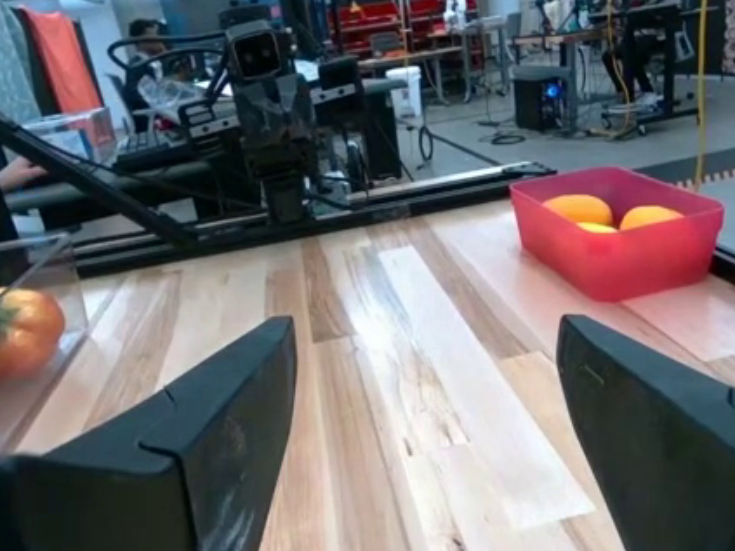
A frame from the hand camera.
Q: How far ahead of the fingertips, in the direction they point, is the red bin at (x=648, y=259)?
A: Approx. 34.1 centimeters
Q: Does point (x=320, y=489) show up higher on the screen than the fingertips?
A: No
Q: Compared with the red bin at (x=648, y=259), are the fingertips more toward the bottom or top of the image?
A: Bottom
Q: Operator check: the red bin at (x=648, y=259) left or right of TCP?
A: Right
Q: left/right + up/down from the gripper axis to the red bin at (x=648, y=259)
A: Right 21.4 centimeters / down 11.5 centimeters
